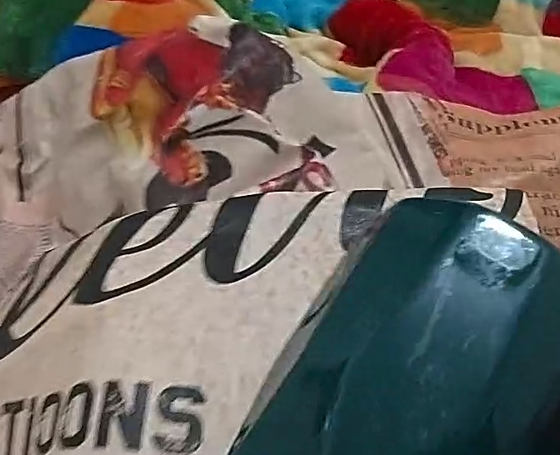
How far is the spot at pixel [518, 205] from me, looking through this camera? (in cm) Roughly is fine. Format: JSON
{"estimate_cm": 19}
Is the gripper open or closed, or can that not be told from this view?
Can't tell from this view
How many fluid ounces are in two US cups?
16 fluid ounces
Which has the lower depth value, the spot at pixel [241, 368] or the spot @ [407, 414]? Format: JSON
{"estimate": "spot @ [407, 414]"}
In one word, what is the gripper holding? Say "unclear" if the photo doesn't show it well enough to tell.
Unclear
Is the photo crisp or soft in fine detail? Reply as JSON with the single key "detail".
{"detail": "soft"}
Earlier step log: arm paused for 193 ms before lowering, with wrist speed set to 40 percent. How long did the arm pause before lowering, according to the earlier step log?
The arm paused for 193 ms before lowering.
